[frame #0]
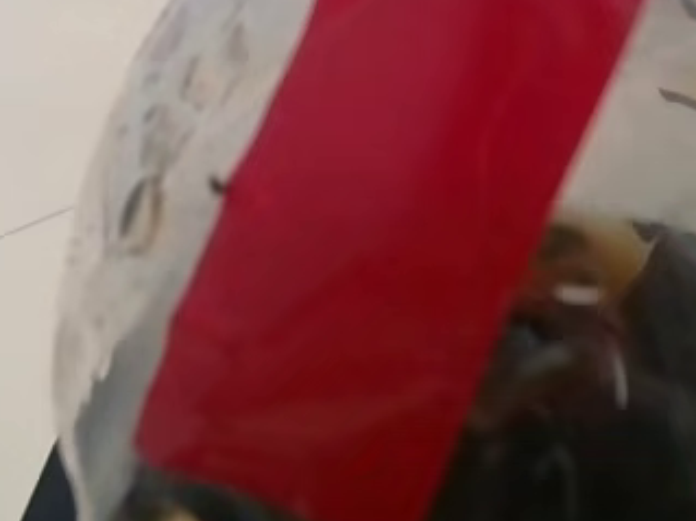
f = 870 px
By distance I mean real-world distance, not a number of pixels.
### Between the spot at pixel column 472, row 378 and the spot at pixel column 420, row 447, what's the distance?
1.4 cm

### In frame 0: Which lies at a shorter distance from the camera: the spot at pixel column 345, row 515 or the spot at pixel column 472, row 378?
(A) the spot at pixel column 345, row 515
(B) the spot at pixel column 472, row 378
A

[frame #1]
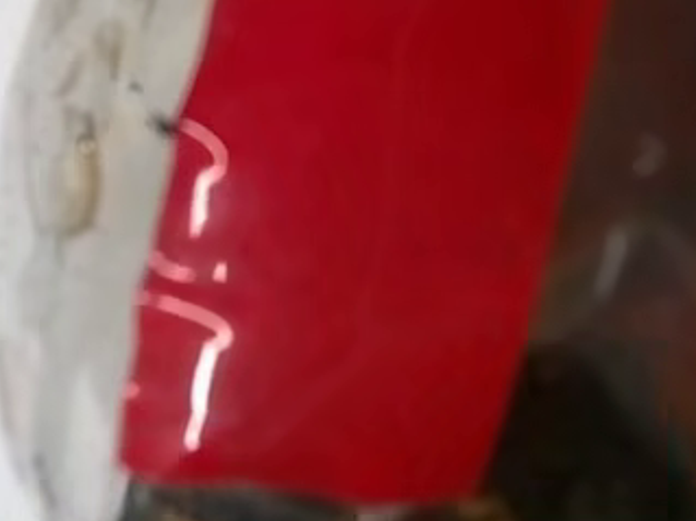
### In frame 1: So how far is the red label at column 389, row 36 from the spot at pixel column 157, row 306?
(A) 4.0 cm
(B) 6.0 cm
A

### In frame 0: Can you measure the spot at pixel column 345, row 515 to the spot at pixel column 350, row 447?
1.3 cm

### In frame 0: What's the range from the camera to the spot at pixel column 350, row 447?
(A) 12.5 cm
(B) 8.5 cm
B

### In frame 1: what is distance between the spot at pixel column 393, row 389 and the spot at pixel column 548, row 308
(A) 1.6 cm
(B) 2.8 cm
B

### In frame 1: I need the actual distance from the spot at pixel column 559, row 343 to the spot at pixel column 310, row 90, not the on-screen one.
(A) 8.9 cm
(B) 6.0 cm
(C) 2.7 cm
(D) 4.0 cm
D

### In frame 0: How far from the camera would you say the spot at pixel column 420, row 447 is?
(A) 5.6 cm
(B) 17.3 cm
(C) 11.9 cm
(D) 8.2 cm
D

